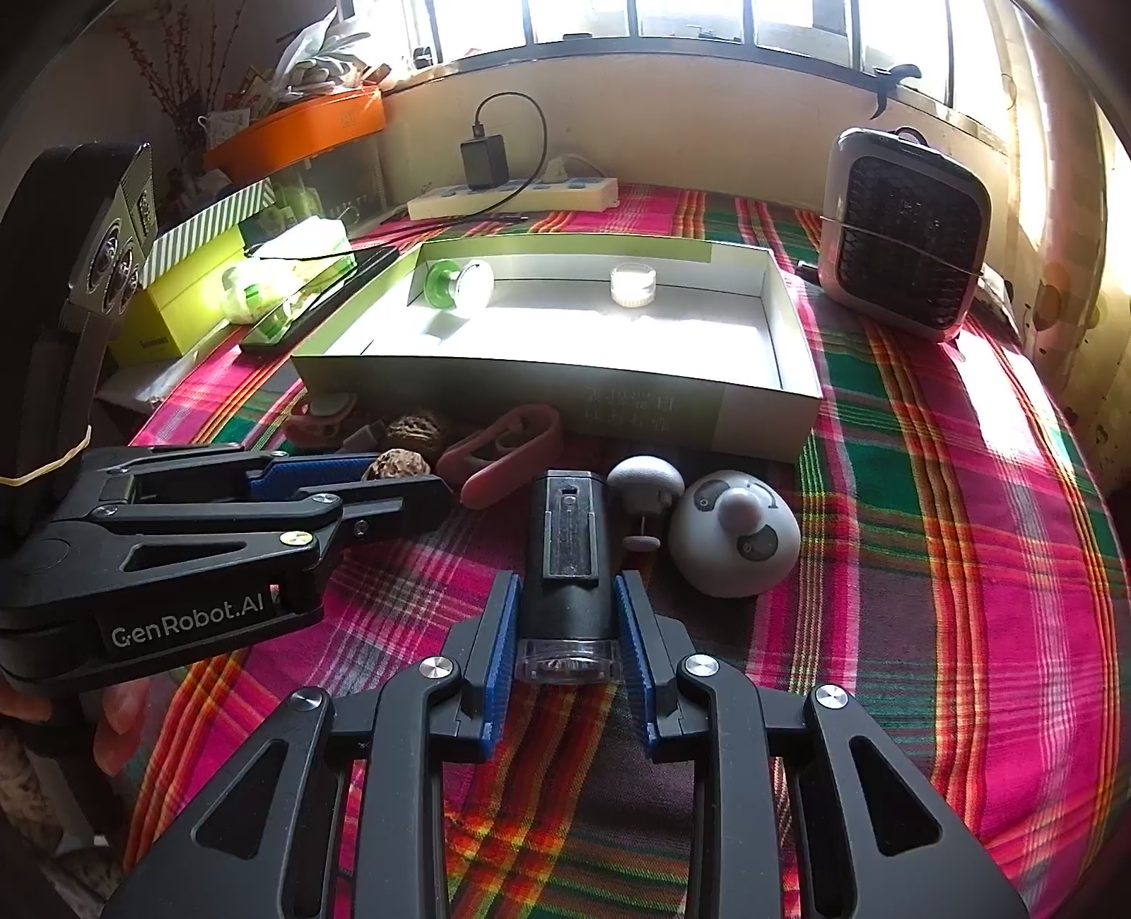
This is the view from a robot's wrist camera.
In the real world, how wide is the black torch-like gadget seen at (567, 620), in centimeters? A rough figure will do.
2
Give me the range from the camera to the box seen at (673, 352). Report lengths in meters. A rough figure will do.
0.21
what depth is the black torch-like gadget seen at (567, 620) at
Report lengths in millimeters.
102
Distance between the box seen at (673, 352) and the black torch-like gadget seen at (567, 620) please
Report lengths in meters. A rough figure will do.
0.16
